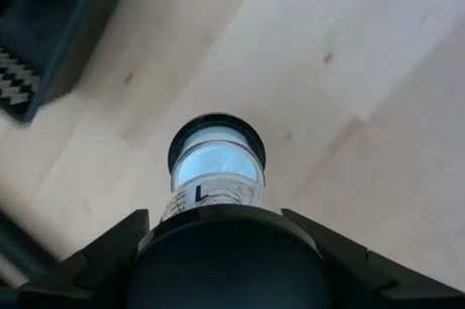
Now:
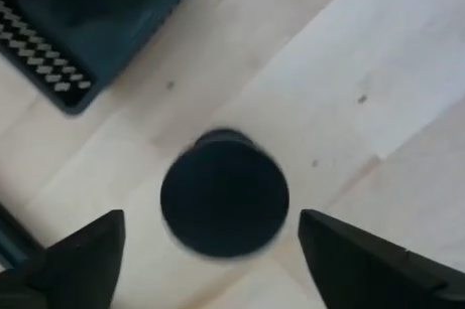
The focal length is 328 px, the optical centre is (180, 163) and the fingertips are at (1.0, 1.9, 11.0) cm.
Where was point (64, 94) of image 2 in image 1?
[19, 105]
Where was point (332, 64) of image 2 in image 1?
[288, 26]
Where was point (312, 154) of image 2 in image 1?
[286, 127]
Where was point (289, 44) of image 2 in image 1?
[239, 13]
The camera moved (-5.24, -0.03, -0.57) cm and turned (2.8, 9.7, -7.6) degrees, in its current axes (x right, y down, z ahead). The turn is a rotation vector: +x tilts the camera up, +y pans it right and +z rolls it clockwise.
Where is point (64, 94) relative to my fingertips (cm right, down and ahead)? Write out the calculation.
In image 1: (19, 105)
Lens distortion: small
Without the rotation = (19, 105) rotated by (-2.8, -9.7, 7.6) degrees = (-45, 90)
Disparity in x = -45 - 64 = -109 px
Pixels from centre = -45 - 180 = -225 px
Depth = (focal length * move right - pixels from centre * move ahead) / disparity = (328 * (-5.24) - (-225) * (-0.57)) / (-109) = (-1718.72 - 128.25) / (-109) = -1846.97 / (-109) = 16.9 cm
Right of the camera = (x - centre x) * depth / focal length = (64 - 180) * 16.9 / 328 = -6.0 cm
Down from the camera = (y - centre y) * depth / focal length = (94 - 163) * 16.9 / 328 = -3.6 cm
From the fingertips = (right, down, depth) - fingertips = (-6.0, -3.6, 16.9) - (1.0, 1.9, 11.0) = (-7.0, -5.5, 5.9) cm
Between the fingers? no
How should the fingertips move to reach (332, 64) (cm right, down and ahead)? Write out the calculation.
In image 1: (288, 26)
Lens distortion: small
Without the rotation = (288, 26) rotated by (-2.8, -9.7, 7.6) degrees = (243, 61)
Disparity in x = 243 - 332 = -89 px
Pixels from centre = 243 - 180 = 63 px
Depth = (focal length * move right - pixels from centre * move ahead) / disparity = (328 * (-5.24) - 63 * (-0.57)) / (-89) = (-1718.72 - (-35.91)) / (-89) = -1682.81 / (-89) = 18.9 cm
Right of the camera ≈ 8.9 cm
Down from the camera ≈ -5.8 cm
From the fingertips = (right, down, depth) - fingertips = (8.9, -5.8, 18.9) - (1.0, 1.9, 11.0) = (7.9, -7.7, 7.9) cm
Between the fingers? no
